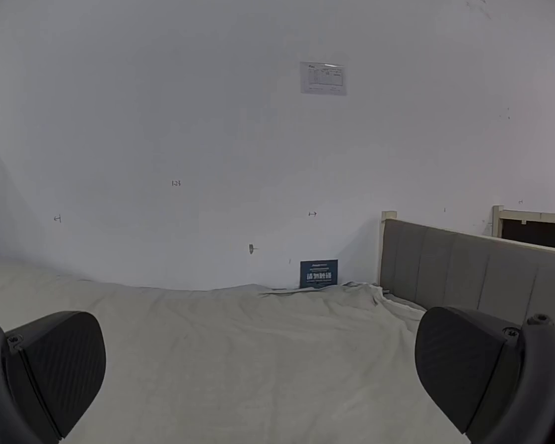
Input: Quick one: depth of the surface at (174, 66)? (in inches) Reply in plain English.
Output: Close to 43.9 inches.
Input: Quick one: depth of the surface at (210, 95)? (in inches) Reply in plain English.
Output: Close to 45.4 inches.
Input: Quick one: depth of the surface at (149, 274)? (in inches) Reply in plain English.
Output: Close to 47.9 inches.
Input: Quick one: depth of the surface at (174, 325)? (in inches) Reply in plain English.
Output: Close to 32.8 inches.
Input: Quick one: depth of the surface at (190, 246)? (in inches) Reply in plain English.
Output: Close to 48.3 inches.
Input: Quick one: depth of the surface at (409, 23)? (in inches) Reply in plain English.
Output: Close to 47.8 inches.
